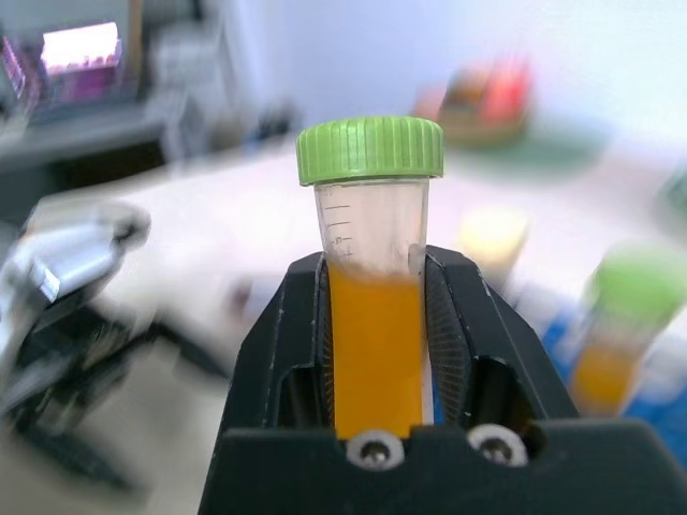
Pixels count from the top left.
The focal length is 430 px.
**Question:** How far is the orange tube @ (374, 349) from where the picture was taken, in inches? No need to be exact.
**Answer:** ~4 in

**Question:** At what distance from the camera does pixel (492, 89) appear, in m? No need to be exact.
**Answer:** ~0.66 m

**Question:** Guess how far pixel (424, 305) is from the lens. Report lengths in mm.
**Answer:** ~99 mm

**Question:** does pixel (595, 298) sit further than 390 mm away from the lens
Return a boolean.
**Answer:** False

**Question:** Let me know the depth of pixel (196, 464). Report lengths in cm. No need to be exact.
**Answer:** ~23 cm

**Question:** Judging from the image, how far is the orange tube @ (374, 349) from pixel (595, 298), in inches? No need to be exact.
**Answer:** ~5 in

